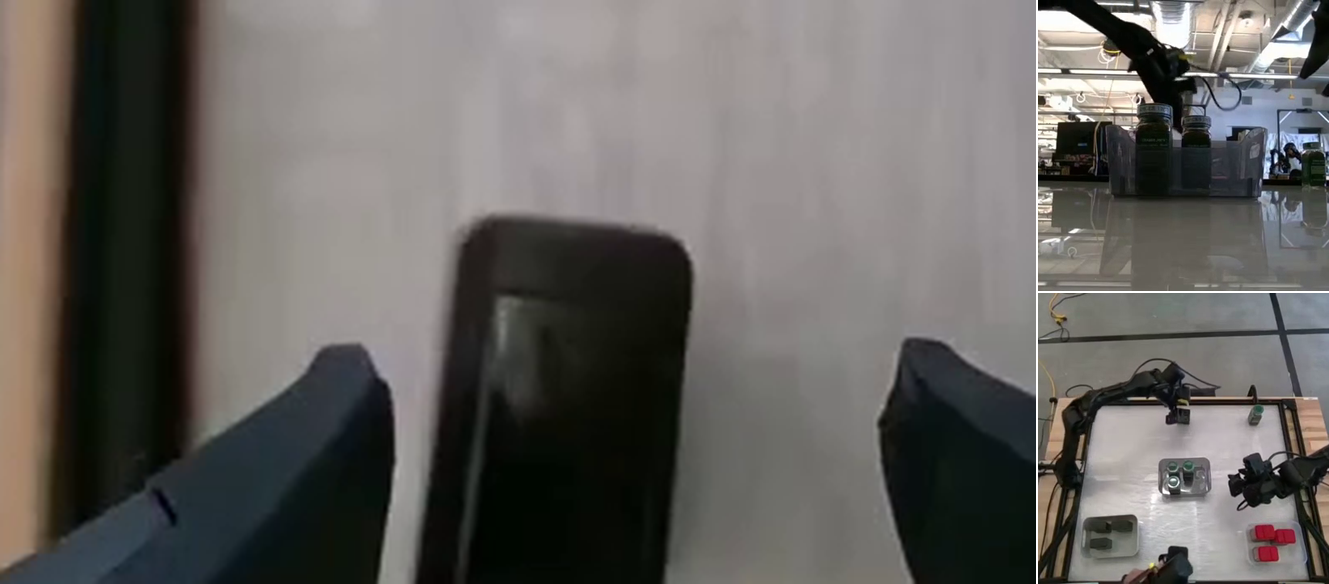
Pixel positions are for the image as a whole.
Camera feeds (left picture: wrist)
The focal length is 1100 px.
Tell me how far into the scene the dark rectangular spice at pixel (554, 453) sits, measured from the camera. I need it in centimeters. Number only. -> 13.8
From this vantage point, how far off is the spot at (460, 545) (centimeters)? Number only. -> 13.7
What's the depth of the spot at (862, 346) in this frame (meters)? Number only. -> 0.218
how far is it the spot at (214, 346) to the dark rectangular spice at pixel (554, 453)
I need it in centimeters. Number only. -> 11.9
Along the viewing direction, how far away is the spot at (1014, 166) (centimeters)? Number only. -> 21.9
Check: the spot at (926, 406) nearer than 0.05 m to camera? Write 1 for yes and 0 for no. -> 0
